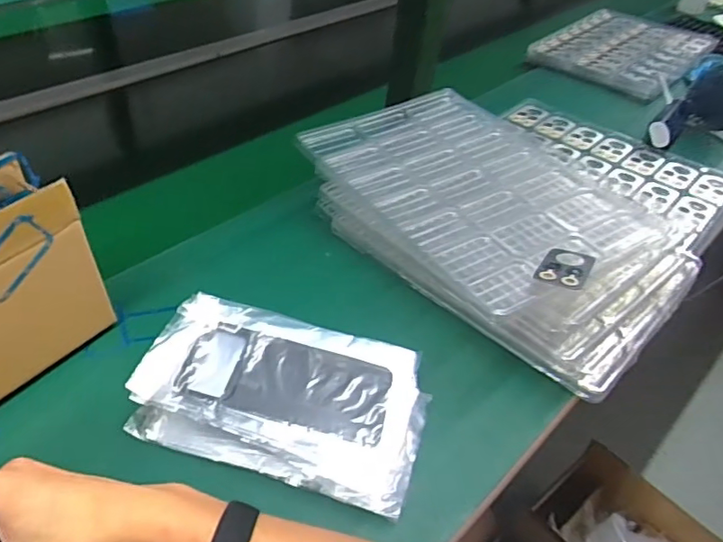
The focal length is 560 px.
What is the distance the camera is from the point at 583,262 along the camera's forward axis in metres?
0.489

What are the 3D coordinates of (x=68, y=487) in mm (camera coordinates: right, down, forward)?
(-170, 126, 316)

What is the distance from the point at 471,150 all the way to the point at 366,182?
5.49 inches

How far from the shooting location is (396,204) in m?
0.549

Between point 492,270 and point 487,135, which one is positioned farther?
point 487,135

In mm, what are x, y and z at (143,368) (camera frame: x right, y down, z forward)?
(-165, 74, 417)

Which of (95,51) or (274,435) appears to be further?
(95,51)

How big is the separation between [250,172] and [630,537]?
890mm

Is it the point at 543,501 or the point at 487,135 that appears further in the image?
the point at 543,501

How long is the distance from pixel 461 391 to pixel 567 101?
0.598 metres

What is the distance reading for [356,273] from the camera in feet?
1.882

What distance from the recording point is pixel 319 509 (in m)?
0.396

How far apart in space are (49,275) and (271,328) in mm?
177

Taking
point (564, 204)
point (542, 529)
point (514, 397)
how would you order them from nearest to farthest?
point (514, 397)
point (564, 204)
point (542, 529)

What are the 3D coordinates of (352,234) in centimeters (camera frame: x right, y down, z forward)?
(-1.0, -3.9, 60.7)

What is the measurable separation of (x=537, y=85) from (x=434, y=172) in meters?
0.417

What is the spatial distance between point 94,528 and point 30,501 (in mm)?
38

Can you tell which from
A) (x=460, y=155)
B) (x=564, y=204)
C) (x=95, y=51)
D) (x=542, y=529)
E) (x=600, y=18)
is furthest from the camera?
(x=95, y=51)

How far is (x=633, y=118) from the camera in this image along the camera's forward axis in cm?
86.7

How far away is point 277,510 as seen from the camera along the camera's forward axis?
405 mm

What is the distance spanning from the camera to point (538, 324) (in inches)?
18.60

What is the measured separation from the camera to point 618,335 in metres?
0.502

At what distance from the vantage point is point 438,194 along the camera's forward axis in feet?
1.878
